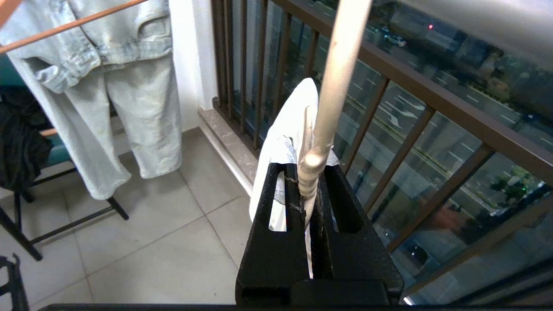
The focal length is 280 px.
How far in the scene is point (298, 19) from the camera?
78.1 cm

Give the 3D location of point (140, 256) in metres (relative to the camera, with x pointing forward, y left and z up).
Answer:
(1.339, 0.668, -0.485)

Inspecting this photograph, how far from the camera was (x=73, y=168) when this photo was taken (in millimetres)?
1529

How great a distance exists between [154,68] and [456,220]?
0.924 meters

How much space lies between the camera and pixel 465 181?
582mm

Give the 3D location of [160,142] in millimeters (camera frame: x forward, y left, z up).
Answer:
(1059, 450, 53)

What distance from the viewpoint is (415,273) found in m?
0.825

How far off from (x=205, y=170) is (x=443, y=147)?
51.75 inches

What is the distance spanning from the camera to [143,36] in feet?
2.468

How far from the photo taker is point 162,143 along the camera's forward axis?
1.067 metres

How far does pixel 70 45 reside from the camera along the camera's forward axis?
2.205 feet

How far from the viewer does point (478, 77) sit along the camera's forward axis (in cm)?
52.0

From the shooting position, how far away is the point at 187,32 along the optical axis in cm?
130.9

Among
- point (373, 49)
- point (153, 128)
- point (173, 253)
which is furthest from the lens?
point (173, 253)

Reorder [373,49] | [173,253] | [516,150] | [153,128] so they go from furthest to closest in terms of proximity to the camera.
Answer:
[173,253] > [153,128] > [373,49] > [516,150]

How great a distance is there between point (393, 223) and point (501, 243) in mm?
278

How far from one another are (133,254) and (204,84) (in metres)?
0.950

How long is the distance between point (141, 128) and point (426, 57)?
2.952 feet

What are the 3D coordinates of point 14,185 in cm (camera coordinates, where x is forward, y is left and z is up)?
(93.3, 89.7, -10.1)

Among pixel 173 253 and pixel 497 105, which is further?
pixel 173 253

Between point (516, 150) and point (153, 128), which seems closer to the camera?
point (516, 150)

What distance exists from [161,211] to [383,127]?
4.056 ft

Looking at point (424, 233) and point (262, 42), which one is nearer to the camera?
point (424, 233)
